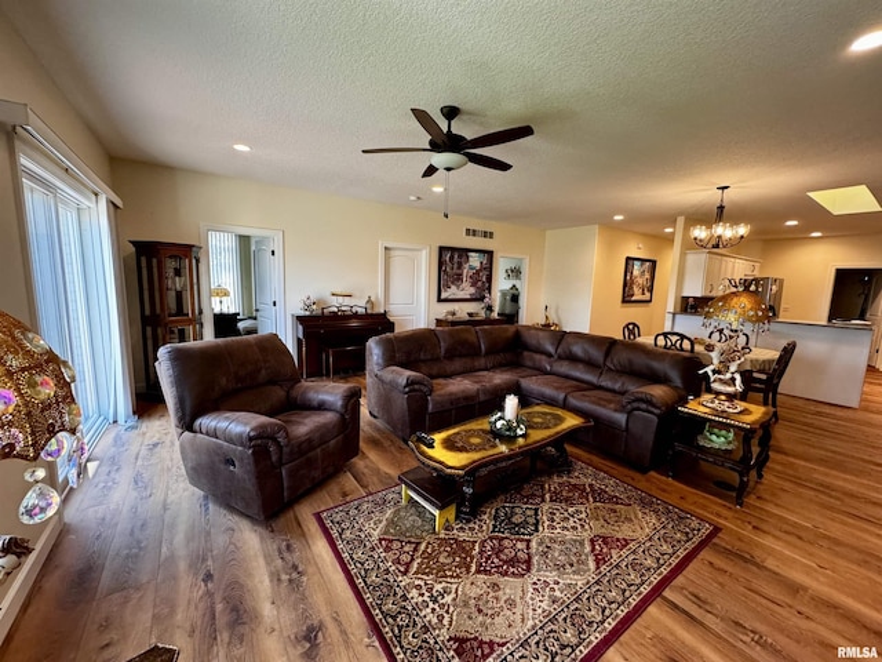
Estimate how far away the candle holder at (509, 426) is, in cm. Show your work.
Endpoints: (488, 423), (526, 428)
Real size ~ 26.5 cm
Size in pixels = sqrt((526 - 488)**2 + (428 - 423)**2) = 38 px
Focal length ~ 370 px
Depth = focal length * real size / size in pixels = 370 * 26.5 / 38 = 258.0 cm
